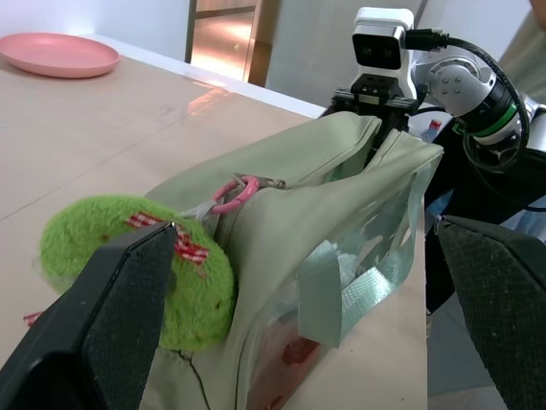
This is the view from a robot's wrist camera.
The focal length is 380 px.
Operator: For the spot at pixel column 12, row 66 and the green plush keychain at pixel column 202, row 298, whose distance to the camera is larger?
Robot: the spot at pixel column 12, row 66
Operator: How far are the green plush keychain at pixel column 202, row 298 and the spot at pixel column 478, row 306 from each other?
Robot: 3.5 in
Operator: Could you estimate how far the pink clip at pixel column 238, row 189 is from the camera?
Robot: 6.3 in
